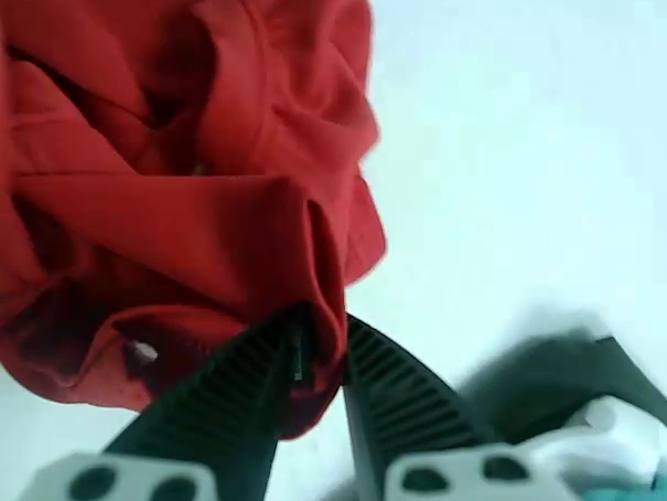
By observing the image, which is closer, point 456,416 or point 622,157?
point 456,416

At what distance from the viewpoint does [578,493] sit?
195 mm

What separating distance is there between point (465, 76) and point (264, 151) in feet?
0.31

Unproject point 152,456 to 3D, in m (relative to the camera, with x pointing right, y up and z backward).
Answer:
(-0.028, -0.032, -0.079)

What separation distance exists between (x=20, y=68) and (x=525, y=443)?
23.2cm

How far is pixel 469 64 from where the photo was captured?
0.20 meters

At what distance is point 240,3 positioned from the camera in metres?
0.17

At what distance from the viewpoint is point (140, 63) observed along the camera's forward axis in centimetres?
17.7

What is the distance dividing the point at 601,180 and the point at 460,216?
0.218 feet

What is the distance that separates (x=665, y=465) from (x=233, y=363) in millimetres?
187

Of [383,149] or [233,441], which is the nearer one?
[233,441]

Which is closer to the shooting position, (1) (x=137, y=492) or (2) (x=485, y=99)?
(1) (x=137, y=492)

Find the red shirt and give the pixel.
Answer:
(169, 170)

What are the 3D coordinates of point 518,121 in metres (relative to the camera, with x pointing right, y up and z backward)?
(0.079, 0.055, -0.211)

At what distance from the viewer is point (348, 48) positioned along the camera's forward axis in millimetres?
185

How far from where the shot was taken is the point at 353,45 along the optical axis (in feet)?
0.61

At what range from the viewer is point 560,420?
208 millimetres

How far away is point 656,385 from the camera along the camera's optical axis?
0.799 feet
